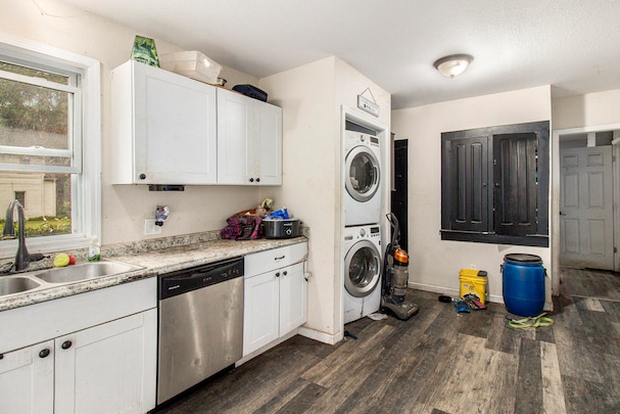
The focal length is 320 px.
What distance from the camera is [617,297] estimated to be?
386 centimetres

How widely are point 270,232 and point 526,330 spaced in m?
2.59

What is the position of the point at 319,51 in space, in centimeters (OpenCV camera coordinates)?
(8, -131, 266)

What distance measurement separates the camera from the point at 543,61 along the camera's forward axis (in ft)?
9.18

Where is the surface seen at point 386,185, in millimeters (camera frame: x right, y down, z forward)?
(876, -246, 3606)

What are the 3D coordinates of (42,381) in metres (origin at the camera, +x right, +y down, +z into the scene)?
(-1.16, 0.76, 1.42)

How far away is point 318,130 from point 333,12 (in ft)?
3.16

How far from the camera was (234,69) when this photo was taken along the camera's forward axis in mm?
3042

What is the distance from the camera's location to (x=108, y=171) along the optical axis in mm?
2205

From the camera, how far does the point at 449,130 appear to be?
4027 mm

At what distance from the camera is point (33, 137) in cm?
199

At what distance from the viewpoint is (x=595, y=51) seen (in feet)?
8.48

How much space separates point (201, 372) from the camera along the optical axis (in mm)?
2059

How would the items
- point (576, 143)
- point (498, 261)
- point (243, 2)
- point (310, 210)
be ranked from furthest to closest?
1. point (576, 143)
2. point (498, 261)
3. point (310, 210)
4. point (243, 2)

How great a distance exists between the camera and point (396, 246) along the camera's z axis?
138 inches

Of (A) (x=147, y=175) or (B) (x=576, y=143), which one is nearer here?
(A) (x=147, y=175)

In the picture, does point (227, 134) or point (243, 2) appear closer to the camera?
point (243, 2)

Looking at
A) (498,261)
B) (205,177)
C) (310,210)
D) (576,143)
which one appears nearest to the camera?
(205,177)

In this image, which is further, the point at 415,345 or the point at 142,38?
the point at 415,345

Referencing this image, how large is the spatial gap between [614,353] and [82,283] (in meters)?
3.75

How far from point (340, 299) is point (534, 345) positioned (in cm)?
170

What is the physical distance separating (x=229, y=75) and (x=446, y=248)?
3.29 m

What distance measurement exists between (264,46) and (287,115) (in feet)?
2.19
